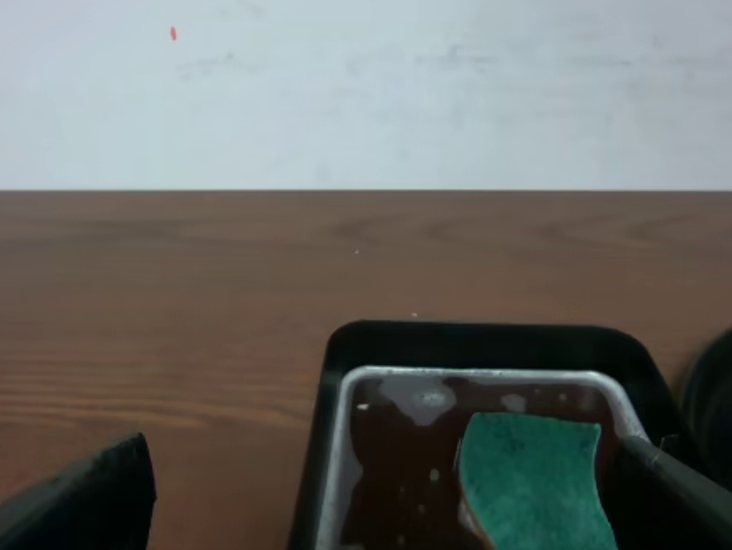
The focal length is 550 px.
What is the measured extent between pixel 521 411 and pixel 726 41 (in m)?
0.46

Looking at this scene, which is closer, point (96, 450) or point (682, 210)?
point (96, 450)

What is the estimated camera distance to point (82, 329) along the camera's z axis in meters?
0.41

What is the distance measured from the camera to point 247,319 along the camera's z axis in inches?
16.33

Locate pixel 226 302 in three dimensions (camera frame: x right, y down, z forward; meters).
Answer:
(-0.109, 0.022, 0.433)

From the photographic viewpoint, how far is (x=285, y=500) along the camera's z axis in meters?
0.28

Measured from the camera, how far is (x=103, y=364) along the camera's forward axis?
371 mm

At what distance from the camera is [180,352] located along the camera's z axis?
0.38 metres

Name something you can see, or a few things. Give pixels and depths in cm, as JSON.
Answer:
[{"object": "teal sponge", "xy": [536, 482], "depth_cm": 24.6}]

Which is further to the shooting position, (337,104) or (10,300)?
(337,104)

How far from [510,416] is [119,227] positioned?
1.431 feet

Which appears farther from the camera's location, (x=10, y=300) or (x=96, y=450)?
(x=10, y=300)

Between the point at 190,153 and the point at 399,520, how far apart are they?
46.8 centimetres

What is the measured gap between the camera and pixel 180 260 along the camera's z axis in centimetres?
49.2

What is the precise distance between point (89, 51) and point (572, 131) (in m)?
0.50

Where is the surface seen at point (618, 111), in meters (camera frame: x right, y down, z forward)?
(0.267, -0.172, 0.562)

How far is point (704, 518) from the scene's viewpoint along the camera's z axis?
0.221ft

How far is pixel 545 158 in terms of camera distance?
0.59 m
